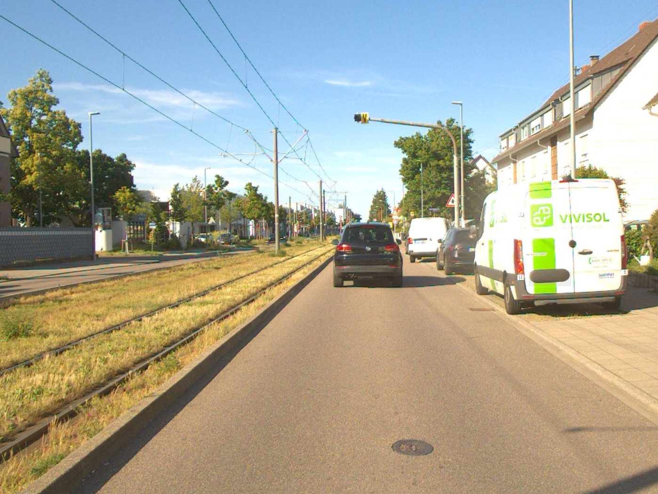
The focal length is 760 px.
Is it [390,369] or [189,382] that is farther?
[390,369]

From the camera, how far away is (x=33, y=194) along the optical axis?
66.1 m

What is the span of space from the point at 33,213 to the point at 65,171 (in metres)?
4.43

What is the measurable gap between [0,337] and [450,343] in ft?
22.0

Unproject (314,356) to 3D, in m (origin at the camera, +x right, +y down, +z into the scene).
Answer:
(-0.17, 1.28, 9.38)

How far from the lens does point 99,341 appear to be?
11.0 meters

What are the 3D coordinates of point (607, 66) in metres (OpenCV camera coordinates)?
(17.72, -10.95, 46.91)

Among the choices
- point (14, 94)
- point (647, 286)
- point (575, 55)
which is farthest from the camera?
point (14, 94)

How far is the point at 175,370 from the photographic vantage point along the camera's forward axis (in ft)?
27.2

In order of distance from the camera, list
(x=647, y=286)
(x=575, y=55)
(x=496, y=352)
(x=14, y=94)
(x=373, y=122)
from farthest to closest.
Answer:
(x=14, y=94)
(x=373, y=122)
(x=575, y=55)
(x=647, y=286)
(x=496, y=352)

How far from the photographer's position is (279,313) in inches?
556

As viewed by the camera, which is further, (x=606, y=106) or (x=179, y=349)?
(x=606, y=106)

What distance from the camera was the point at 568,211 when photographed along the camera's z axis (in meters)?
12.6

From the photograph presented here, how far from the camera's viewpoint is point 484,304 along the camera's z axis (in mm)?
15333

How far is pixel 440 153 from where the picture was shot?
256 feet

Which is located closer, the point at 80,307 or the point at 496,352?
the point at 496,352

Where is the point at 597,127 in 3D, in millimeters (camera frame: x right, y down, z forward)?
(13914, -5891, 38345)

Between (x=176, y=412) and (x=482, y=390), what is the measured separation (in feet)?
9.39

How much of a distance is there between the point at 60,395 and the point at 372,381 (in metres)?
3.03

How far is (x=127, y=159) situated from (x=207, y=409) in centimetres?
7022

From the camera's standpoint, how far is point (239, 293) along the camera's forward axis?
1885 cm

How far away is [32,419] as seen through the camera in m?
6.64

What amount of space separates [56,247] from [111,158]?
102ft
